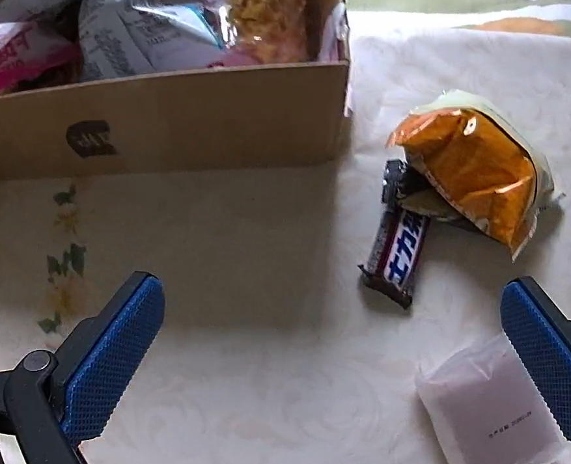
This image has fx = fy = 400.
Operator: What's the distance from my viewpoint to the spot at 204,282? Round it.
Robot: From where the picture was taken, the spot at 204,282 is about 26 cm away.
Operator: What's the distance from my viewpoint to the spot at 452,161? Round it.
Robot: From where the picture was taken, the spot at 452,161 is about 22 cm away.
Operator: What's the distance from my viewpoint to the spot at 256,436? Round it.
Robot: From where the picture was taken, the spot at 256,436 is about 23 cm away.
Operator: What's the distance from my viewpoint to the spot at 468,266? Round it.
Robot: From where the picture was taken, the spot at 468,266 is about 25 cm away.
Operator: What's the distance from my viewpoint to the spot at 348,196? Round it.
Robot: From where the picture was taken, the spot at 348,196 is about 27 cm away.
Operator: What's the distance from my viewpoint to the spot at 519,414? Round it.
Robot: From where the picture was taken, the spot at 519,414 is about 19 cm away.
